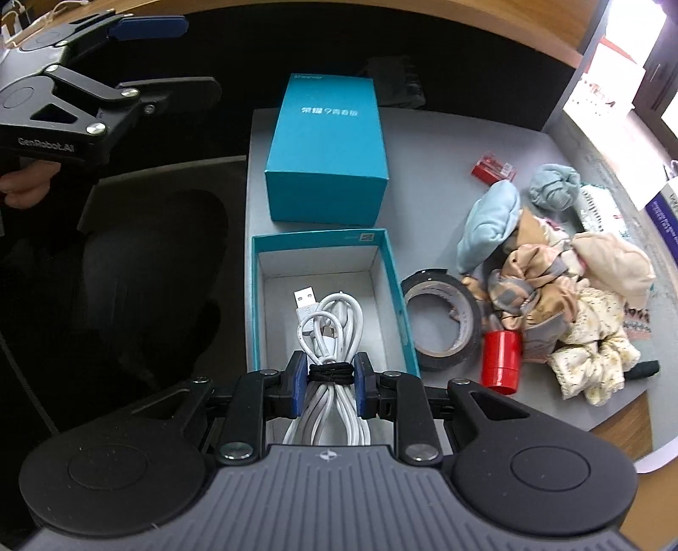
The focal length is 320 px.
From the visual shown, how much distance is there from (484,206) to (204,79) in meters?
0.219

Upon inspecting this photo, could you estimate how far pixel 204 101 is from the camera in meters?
0.130

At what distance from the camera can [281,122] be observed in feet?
0.770

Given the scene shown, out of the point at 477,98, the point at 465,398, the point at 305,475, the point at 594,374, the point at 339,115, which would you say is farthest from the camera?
the point at 477,98

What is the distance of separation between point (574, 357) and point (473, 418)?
194 millimetres

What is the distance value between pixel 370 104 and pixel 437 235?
0.445 ft

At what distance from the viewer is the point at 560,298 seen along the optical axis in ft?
0.583

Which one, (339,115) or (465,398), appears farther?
(339,115)

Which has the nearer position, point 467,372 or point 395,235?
point 467,372

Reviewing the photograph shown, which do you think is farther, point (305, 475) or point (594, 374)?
point (594, 374)

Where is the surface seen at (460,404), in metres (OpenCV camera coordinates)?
(0.035, 0.033, 0.077)

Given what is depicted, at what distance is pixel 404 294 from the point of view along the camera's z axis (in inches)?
8.38

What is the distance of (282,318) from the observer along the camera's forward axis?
8.42 inches

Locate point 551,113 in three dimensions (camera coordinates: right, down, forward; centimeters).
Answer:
(34.5, -26.8, 35.1)

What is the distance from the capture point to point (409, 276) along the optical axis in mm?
241

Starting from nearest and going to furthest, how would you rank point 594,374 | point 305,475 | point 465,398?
point 305,475 < point 465,398 < point 594,374

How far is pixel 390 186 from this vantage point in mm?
284

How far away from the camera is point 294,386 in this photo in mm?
99

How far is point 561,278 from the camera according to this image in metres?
0.185

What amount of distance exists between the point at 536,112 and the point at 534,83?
0.179 feet

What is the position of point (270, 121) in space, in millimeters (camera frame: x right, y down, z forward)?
(-69, -185, 319)

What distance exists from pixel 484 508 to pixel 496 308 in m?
0.204

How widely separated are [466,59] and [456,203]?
21.6cm
